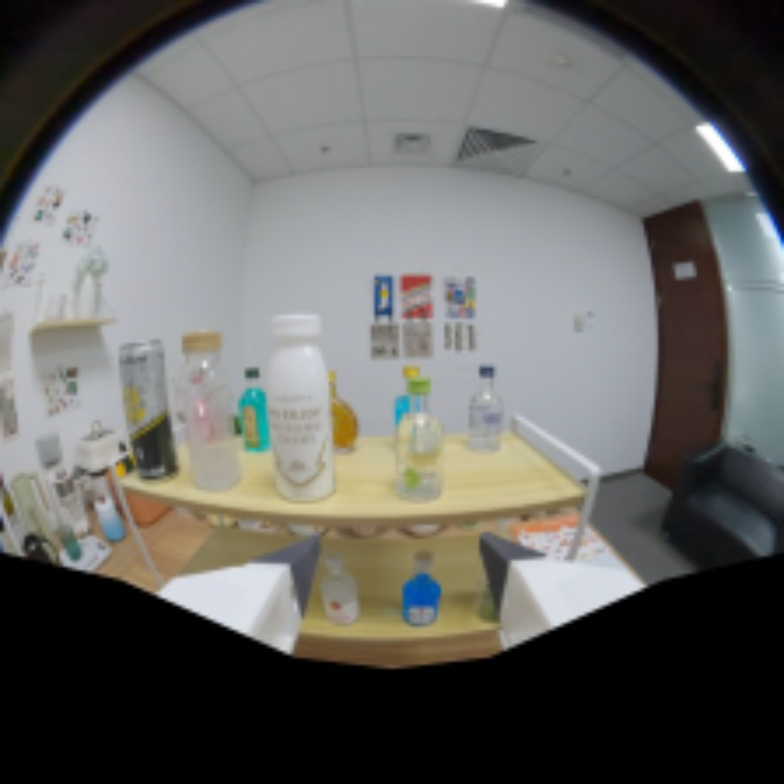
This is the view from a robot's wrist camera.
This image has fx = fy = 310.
If the tall white bottle at pixel (299, 386) and the green cap at pixel (421, 386) were accidentally swapped, on which side of the green cap at pixel (421, 386) would the tall white bottle at pixel (299, 386) then be, left or right?
Answer:
right
If I crop a thin strip at a time from the left side, which of the green cap at pixel (421, 386) or the tall white bottle at pixel (299, 386) stays in the picture longer?
Answer:
the green cap
